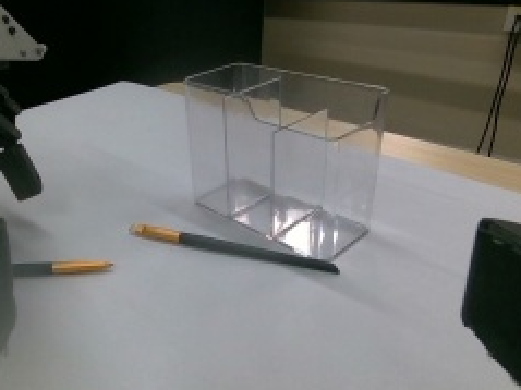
- If the left half of the photo were blacked out, could you still see the pencil at x=153, y=232?
A) yes B) no
- B) no
- Suppose a fan blew on the pencil at x=153, y=232 from the side that faces the centre of the picture. Which way would it get pushed, left or right?
A) left B) right
- A) left
